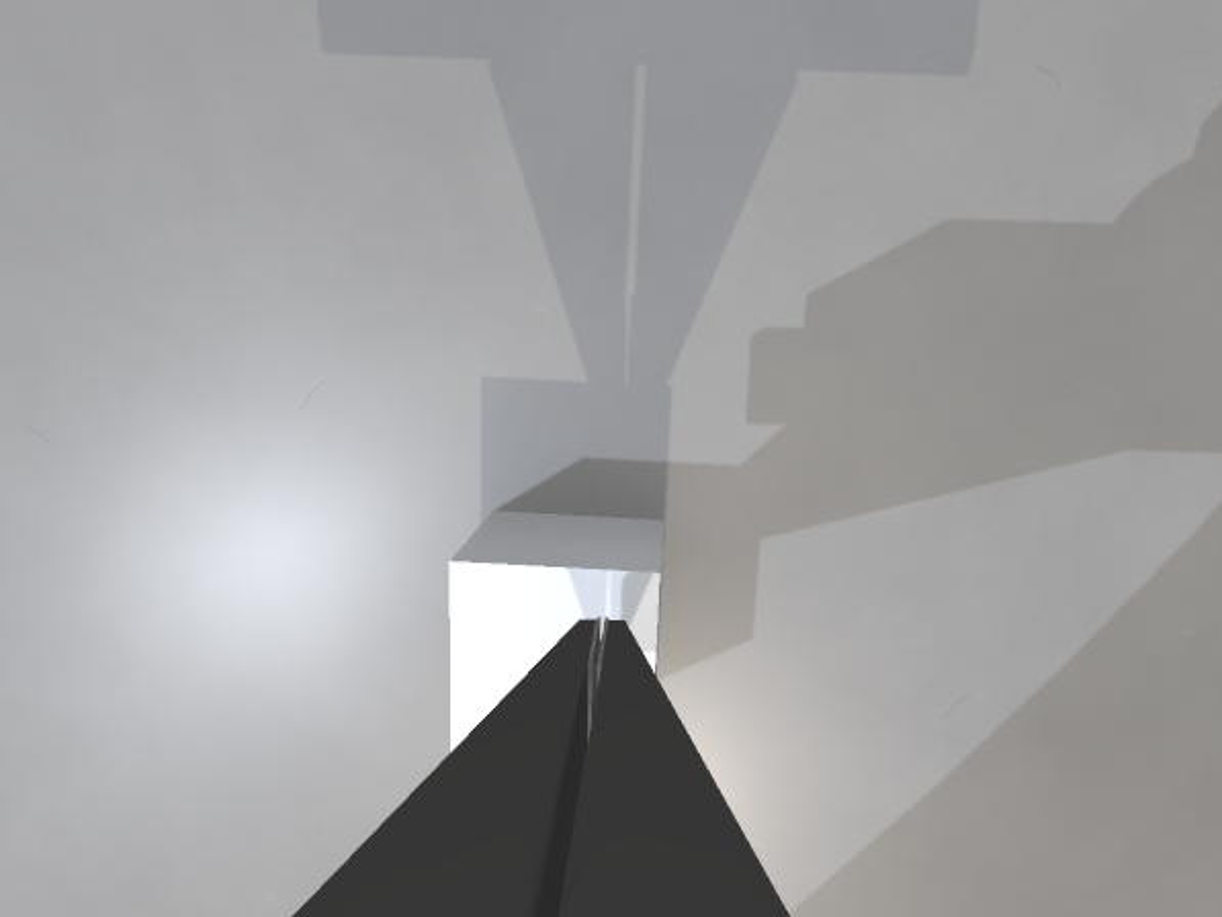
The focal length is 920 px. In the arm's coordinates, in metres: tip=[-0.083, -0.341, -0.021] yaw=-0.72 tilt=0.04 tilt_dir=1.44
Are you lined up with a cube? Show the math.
Cube: at (543, 596)
Going straight down, the gripper lands at: (607, 632)
Offset right in the image ~ -0.012 m
Offset up in the image ~ 0.006 m
Image right, in the arm's axes = (cos(yaw), sin(yaw)) = (cos(-0.72), sin(-0.72)) = (0.752, -0.659)
Image up, in the arm's axes = (-sin(yaw), cos(yaw)) = (0.659, 0.752)
Move = offset right * image right + offset up * image up = -0.012 * (0.752, -0.659) + 0.006 * (0.659, 0.752) = (-0.005, 0.012) m
New position = tip + move = (-0.083, -0.341) + (-0.005, 0.012) = (-0.088, -0.329) m
Length of the move = sqrt((-0.005)**2 + 0.012**2) = 0.013 m
Lined up (within 0.02 m)? 0.013 < 0.02, so yes
